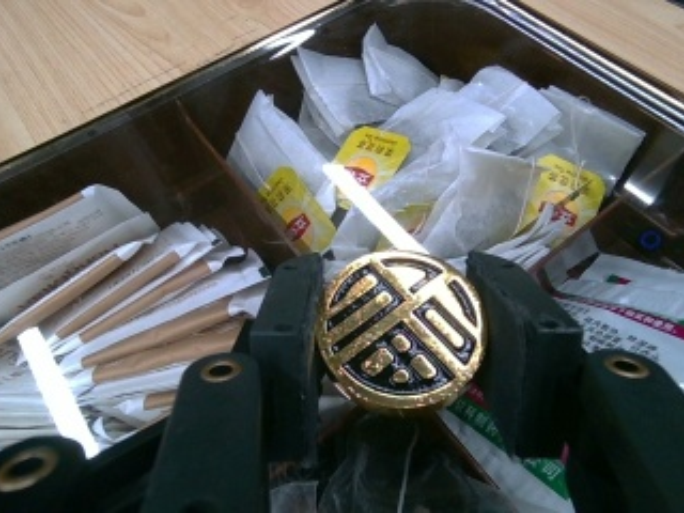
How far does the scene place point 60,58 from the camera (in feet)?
0.92

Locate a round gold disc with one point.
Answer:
(400,334)

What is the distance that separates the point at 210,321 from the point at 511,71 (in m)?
0.15

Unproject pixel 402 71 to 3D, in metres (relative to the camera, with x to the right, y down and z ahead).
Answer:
(0.025, -0.077, 0.192)

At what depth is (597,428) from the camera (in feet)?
0.20

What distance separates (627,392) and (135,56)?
0.30 metres

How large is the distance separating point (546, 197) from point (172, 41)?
0.801 feet

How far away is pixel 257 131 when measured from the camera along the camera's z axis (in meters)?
0.17

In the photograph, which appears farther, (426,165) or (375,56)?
(375,56)

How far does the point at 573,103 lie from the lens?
165mm

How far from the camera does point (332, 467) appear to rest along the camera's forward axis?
10.6 centimetres

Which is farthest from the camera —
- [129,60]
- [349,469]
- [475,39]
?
[129,60]

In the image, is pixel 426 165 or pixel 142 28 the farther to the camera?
pixel 142 28

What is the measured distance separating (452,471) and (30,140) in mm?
259

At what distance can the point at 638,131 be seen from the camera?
0.512ft

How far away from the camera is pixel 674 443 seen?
0.05m

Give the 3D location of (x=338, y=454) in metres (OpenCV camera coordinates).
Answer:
(-0.001, 0.046, 0.108)

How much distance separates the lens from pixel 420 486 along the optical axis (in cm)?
9.9
